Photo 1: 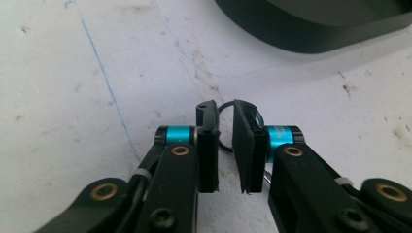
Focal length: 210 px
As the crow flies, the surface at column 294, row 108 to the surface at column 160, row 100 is 3.7in.
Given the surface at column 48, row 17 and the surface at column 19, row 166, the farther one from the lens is the surface at column 48, row 17.
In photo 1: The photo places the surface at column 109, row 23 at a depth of 5.7in.
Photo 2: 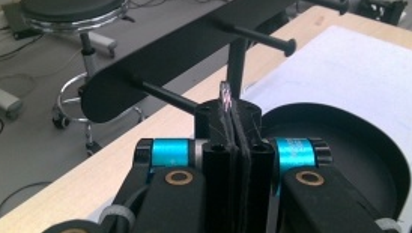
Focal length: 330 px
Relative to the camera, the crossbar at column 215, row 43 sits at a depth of 7.0in.
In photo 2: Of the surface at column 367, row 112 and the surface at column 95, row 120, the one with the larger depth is the surface at column 367, row 112.
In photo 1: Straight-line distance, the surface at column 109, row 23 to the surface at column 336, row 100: 7.0in.
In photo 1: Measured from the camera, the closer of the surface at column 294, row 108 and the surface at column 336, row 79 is the surface at column 294, row 108.
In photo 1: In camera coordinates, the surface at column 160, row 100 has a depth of 5.0in.
